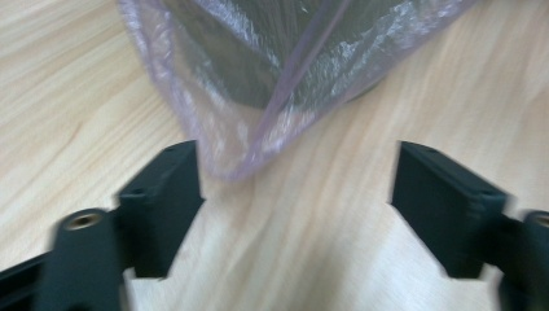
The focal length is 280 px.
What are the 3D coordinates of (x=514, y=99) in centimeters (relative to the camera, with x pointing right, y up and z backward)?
(16.4, 3.9, -19.0)

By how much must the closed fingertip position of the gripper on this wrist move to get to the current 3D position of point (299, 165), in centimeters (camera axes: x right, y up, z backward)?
(0.5, 0.2, -4.5)

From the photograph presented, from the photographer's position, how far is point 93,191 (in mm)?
147

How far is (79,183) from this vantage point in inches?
5.90

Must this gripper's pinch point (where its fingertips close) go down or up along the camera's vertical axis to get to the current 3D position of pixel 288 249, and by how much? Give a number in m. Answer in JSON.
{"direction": "down", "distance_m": 0.037}

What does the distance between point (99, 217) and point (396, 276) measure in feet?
0.396

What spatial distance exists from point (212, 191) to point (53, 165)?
0.303ft

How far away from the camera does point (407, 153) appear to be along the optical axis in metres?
0.085

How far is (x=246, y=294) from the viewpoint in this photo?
0.121 m

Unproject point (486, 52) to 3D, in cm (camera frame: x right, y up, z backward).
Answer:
(16.5, 8.1, -21.8)

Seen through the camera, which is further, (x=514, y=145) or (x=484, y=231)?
(x=514, y=145)

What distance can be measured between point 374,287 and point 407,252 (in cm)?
2.4

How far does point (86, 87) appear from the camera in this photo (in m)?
0.190

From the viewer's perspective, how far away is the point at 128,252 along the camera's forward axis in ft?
0.220

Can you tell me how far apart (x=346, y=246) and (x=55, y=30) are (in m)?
0.274

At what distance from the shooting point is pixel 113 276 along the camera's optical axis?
1.98 inches

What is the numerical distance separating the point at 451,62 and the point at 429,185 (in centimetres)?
18.1

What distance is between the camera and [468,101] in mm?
188

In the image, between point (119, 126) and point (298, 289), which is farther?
point (119, 126)

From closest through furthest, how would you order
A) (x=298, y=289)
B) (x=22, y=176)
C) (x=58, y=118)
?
(x=298, y=289)
(x=22, y=176)
(x=58, y=118)

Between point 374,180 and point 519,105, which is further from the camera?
point 519,105

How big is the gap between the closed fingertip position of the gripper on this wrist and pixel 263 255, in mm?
45

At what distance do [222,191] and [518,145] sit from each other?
0.582 ft

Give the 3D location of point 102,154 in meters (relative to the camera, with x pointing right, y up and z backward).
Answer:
(-0.098, 0.001, -0.160)

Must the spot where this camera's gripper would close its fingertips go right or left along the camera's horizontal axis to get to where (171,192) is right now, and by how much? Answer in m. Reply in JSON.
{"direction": "left", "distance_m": 0.038}

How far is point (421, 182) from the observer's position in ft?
0.257

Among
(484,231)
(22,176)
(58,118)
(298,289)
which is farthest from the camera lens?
(58,118)
